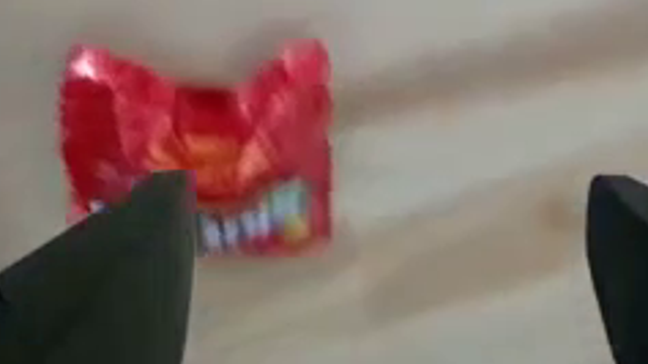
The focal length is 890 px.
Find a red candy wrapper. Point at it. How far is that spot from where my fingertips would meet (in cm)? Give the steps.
Where the fingertips would meet: pixel (396, 213), depth ≈ 11.0 cm
Red candy wrapper: pixel (241, 132), depth ≈ 22.3 cm
Forward = object depth - fingertip depth = 22.3 - 11.0 = 11.3 cm
Right of the fingertips ≈ -2.8 cm
Down from the fingertips ≈ -0.1 cm
Straight-line distance = √(forward² + right² + down²) = √(11.3² + (-2.8)² + (-0.1)²) = 11.6 cm
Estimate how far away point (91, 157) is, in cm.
21.7
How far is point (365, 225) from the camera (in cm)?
26.3
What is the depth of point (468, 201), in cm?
26.7
